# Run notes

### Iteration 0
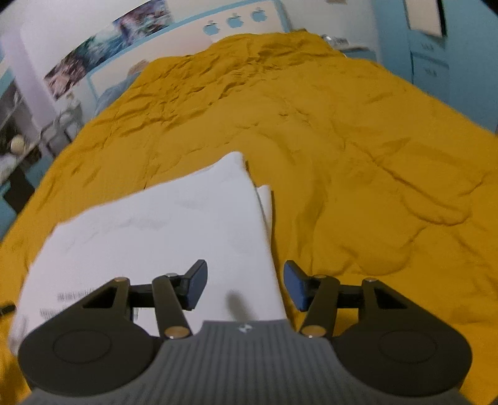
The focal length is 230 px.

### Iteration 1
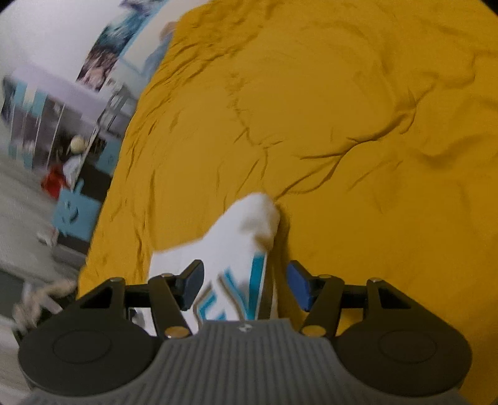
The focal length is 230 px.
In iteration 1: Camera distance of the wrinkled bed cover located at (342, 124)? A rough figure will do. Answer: 223 millimetres, roughly.
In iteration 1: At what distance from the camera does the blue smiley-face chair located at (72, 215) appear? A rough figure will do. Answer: Depth: 1692 millimetres.
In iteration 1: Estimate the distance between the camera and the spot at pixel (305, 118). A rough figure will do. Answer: Estimated at 268 millimetres.
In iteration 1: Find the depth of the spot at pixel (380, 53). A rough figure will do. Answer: Looks like 213 millimetres.
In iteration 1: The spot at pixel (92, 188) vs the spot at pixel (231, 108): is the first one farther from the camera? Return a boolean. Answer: true
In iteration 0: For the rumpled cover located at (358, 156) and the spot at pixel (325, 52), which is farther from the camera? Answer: That would be the spot at pixel (325, 52).
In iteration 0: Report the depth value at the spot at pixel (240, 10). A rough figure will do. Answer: About 1191 millimetres.
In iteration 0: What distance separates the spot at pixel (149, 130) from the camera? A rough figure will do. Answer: 741 millimetres from the camera.
